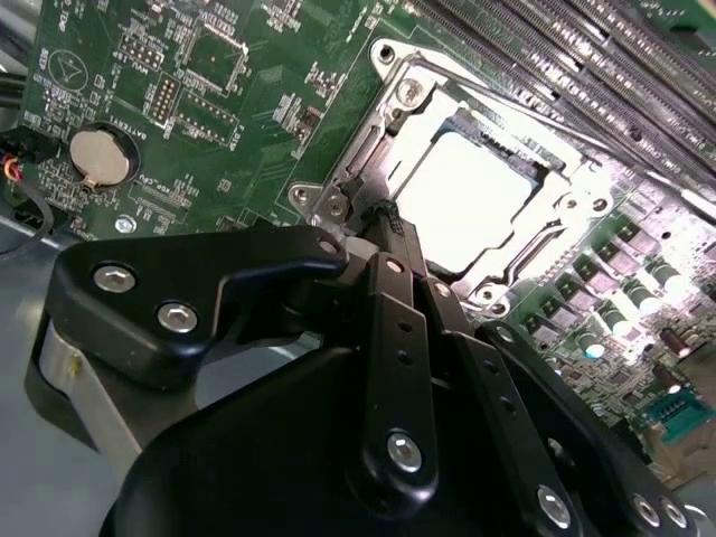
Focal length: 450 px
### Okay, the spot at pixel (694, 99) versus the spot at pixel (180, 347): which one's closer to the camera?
I'd say the spot at pixel (180, 347).

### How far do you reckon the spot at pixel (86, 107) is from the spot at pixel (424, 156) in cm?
roughly 11.7 centimetres

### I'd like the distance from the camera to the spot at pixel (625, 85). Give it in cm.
It's 14.1 centimetres away.

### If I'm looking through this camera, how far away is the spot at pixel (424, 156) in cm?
The camera is 14.9 centimetres from the spot at pixel (424, 156).

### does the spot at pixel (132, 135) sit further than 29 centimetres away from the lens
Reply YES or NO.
NO

